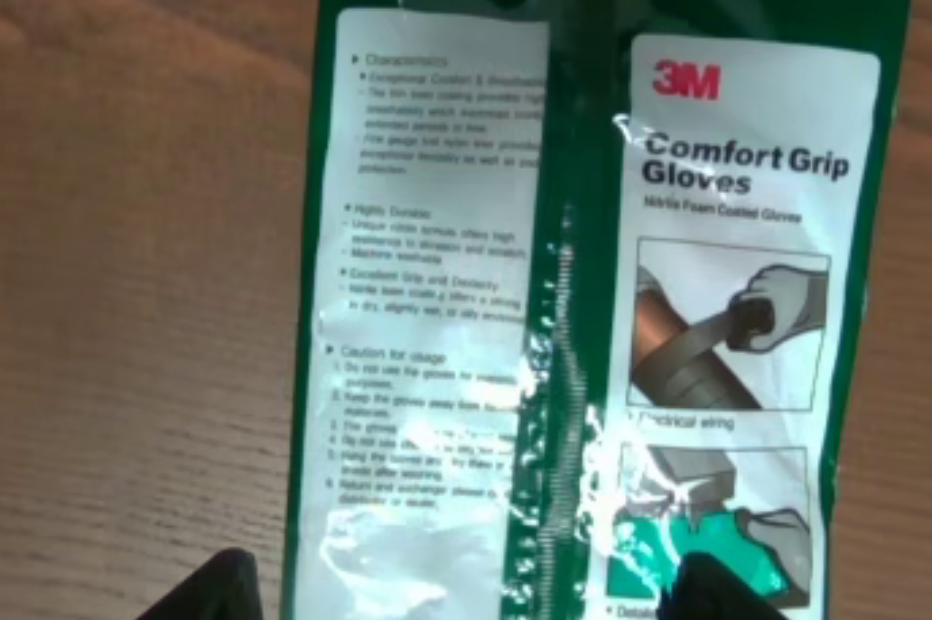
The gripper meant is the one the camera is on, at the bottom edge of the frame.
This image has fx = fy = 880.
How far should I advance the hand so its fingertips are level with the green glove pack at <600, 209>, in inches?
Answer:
About 4.6 inches, forward only.
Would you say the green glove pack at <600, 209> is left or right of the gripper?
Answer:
That's right.
